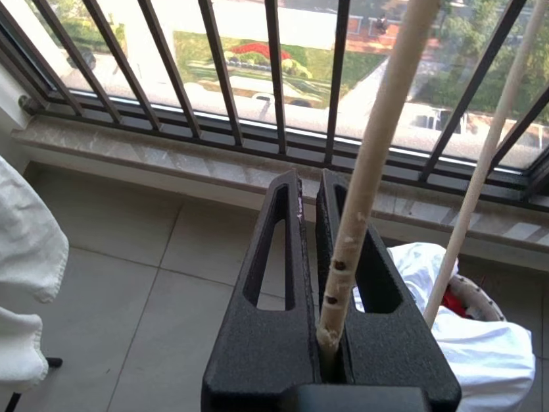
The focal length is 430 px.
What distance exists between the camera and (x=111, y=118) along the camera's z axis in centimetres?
133.2

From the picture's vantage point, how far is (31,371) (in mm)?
808

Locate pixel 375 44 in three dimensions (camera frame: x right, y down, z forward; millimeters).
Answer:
(188, -303, 801)

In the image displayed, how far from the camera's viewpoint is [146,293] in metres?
1.456

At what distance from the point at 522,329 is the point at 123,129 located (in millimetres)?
1201

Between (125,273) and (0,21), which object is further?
(125,273)

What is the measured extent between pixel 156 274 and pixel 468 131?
106.0cm

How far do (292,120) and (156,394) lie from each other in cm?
94.3

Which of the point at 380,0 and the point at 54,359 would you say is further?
the point at 54,359

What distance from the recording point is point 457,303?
105.5 centimetres

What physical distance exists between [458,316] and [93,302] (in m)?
1.145

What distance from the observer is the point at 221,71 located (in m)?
0.961

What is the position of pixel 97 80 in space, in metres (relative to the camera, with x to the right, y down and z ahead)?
(-0.484, -0.343, 1.163)

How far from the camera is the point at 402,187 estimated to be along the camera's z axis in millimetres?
1229

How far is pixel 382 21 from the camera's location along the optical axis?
0.748 metres

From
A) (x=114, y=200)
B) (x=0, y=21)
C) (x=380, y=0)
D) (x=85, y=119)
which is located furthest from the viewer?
(x=114, y=200)

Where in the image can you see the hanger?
(376, 143)

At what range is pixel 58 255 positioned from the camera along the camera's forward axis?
100.0 cm
